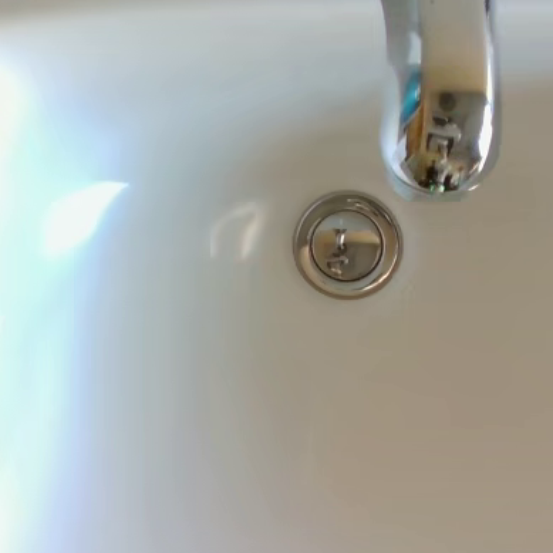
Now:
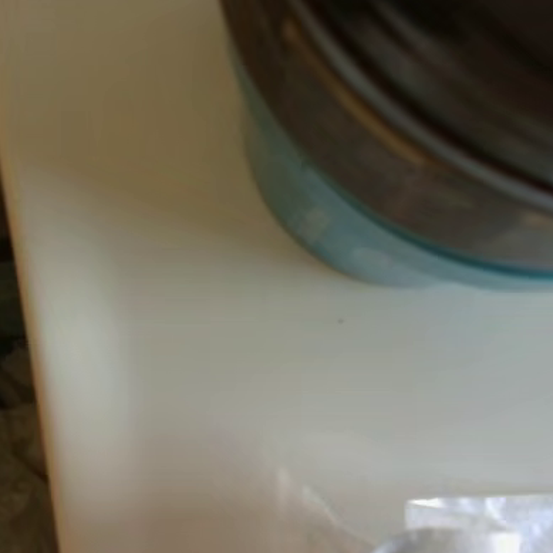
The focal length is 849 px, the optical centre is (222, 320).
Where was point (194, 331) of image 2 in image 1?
out of view
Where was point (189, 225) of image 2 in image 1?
out of view
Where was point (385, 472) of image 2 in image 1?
out of view
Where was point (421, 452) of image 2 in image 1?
out of view
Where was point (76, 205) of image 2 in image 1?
out of view
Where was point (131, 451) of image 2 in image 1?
out of view
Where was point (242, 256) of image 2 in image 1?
out of view
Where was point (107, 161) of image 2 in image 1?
out of view
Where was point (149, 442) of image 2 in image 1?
out of view
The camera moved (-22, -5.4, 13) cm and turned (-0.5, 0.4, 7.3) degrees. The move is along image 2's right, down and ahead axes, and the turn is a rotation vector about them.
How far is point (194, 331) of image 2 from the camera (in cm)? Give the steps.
Same point in image 1: out of view, so can't triangulate
Estimated depth: about 15.7 cm
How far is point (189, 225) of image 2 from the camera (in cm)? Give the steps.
Same point in image 1: out of view, so can't triangulate
Estimated depth: about 15.7 cm
